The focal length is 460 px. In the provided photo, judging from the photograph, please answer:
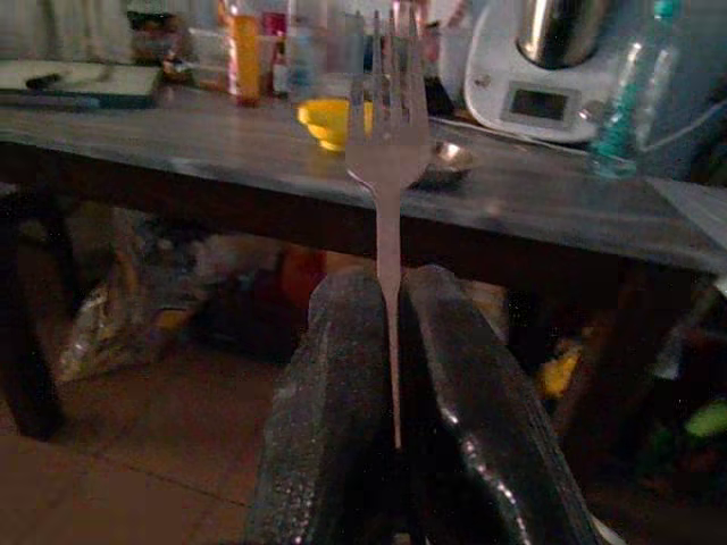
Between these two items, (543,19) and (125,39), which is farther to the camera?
(125,39)

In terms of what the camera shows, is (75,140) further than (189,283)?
No

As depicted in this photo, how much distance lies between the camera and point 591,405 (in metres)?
0.572

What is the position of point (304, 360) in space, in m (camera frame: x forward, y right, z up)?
(0.067, -0.008, -0.014)

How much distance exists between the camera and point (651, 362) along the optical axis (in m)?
0.520

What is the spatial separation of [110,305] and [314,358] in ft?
4.130

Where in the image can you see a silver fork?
[389, 147]

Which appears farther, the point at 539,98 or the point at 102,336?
the point at 102,336

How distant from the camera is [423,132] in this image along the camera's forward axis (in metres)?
0.129

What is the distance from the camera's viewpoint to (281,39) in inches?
36.81

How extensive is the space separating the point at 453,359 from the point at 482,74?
34.00 inches

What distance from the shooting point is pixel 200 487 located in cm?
93.2

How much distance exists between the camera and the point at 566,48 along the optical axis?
2.568 feet

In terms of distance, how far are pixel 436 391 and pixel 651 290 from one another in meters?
0.505

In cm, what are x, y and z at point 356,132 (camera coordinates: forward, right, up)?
(13.0, -0.2, 3.7)

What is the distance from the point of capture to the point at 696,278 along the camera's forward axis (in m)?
0.450

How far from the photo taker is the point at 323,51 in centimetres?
92.7

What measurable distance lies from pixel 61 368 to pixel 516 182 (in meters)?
1.143
